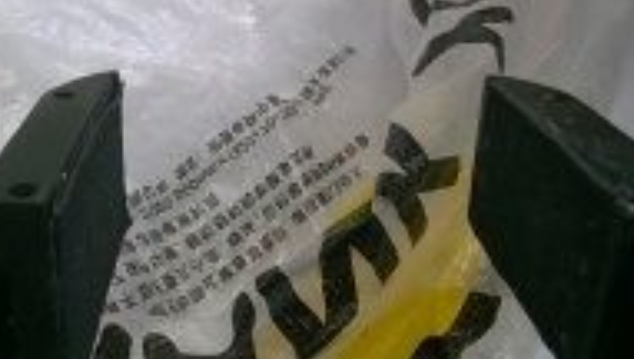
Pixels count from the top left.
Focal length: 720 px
1. From where the camera is, is the spot at pixel [104, 38] the more distant one compared to the spot at pixel [151, 280]? Write 1 for yes and 0 for no.
1
2. Which is closest to the camera between the spot at pixel [512, 240] and the spot at pixel [187, 191]?
the spot at pixel [512, 240]
3. In this image, is the spot at pixel [542, 221] over 5.9 cm away from the camera? Write 1 for yes and 0 for no.
1
4. I want to know how far the spot at pixel [307, 320] is from the camera. No need to be exact.
12 cm
5. Can you tell if the spot at pixel [190, 134] is more than 11 cm away from the camera? Write 1 for yes and 0 for no.
1
